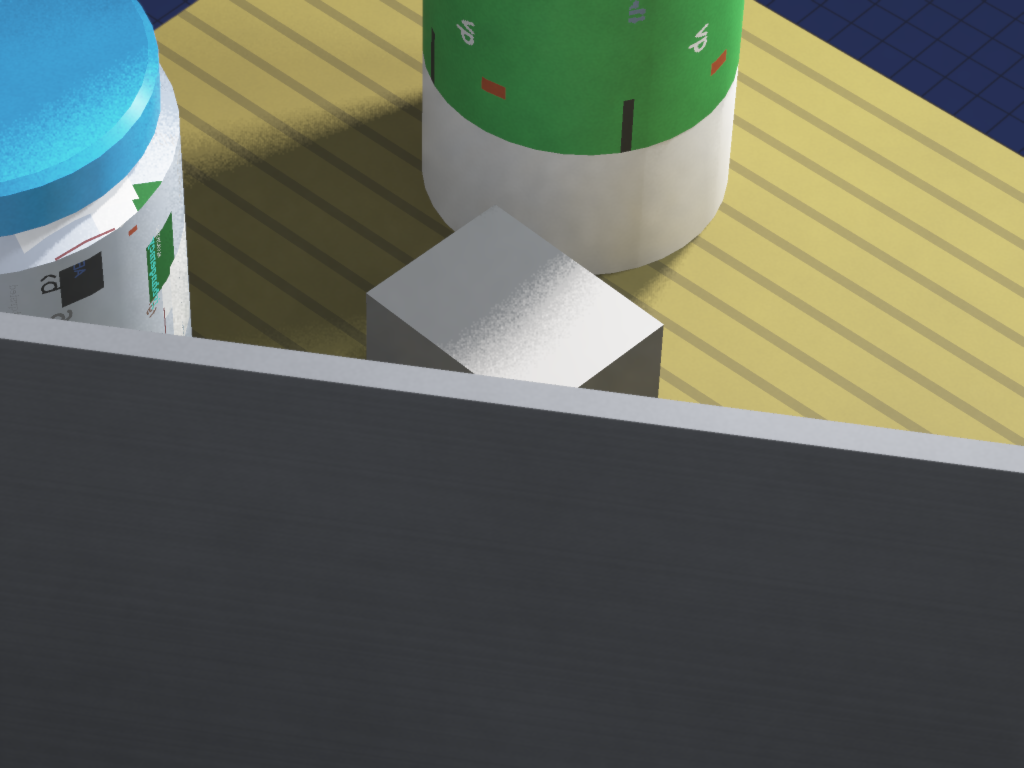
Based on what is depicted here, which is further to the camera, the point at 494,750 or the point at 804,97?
the point at 804,97

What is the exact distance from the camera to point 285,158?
921 millimetres

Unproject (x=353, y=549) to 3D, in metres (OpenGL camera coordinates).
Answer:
(-0.026, -0.027, -0.598)

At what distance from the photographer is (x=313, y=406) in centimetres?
57.4

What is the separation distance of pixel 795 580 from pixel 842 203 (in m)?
0.339

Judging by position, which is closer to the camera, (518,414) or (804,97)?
(518,414)

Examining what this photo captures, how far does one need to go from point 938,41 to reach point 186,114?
1.153 metres

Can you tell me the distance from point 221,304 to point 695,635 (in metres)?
0.308

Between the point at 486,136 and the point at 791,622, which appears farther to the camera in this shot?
the point at 486,136

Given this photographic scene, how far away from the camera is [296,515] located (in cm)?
59.4

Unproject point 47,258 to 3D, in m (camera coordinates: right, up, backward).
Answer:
(-0.093, 0.025, -0.747)

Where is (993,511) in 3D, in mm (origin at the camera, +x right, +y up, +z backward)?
(74, -19, -568)

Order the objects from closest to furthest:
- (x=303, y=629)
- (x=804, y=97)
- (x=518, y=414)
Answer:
(x=518, y=414), (x=303, y=629), (x=804, y=97)

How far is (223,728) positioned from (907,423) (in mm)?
272

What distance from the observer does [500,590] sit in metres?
0.600

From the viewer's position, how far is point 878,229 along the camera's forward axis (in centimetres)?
90.9

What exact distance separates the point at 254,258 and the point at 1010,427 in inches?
7.30

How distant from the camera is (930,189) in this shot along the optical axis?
3.015ft

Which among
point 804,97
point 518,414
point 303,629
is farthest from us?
point 804,97

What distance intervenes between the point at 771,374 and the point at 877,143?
85 millimetres

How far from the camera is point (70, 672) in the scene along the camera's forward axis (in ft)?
2.079

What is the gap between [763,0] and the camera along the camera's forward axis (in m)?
2.053

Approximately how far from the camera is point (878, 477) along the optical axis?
56.6cm
